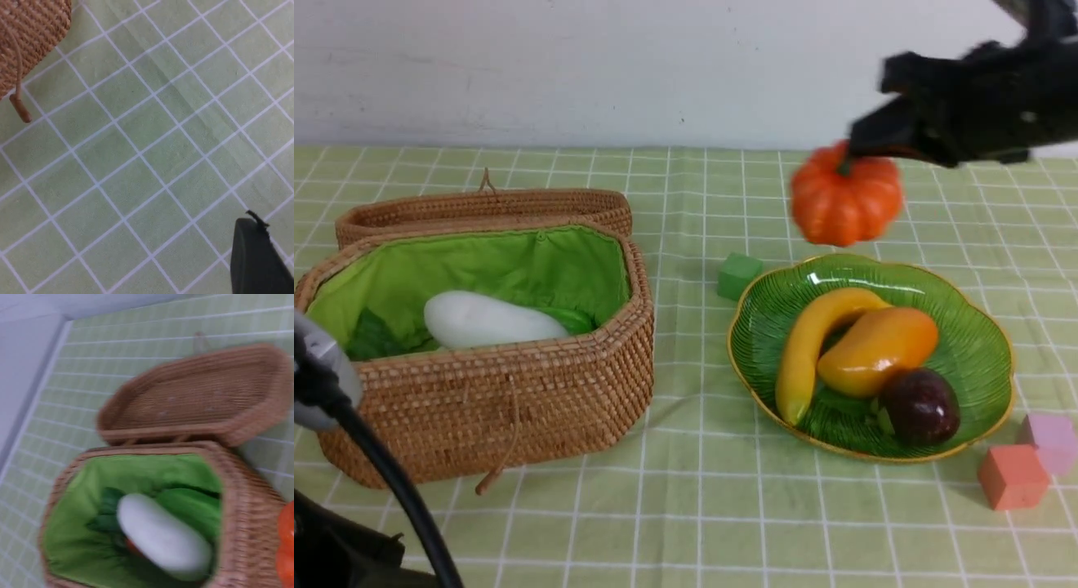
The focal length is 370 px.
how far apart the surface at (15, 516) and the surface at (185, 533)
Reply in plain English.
46.3 cm
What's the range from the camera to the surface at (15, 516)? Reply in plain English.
Its depth is about 75.1 cm.
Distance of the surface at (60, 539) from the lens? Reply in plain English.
I'd estimate 48.0 cm.
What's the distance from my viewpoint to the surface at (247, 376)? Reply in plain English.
About 44.1 cm.
